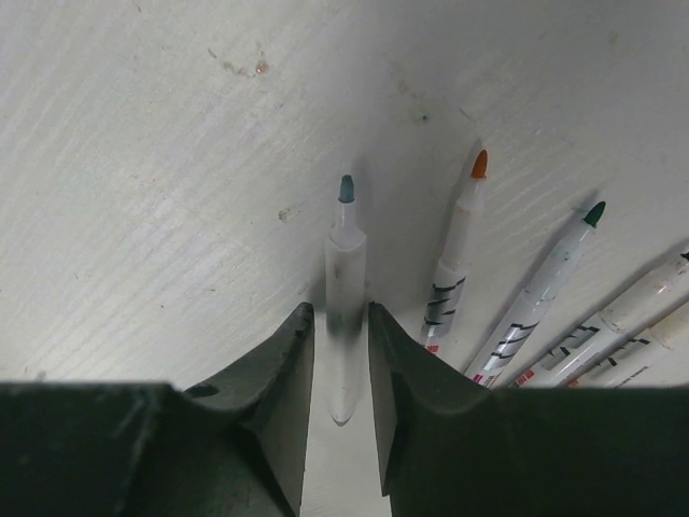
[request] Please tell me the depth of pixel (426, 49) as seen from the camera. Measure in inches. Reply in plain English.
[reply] The distance from the camera to pixel (426, 49) is 3.9 inches.
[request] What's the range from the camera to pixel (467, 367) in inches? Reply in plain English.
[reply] Pixel (467, 367) is at a depth of 6.4 inches.
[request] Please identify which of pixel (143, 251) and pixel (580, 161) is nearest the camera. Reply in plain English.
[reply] Between pixel (143, 251) and pixel (580, 161), the one closer to the camera is pixel (580, 161).
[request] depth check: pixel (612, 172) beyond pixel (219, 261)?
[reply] No.
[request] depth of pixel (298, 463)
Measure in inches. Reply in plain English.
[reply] From the viewpoint of this photo, pixel (298, 463) is 4.1 inches away.
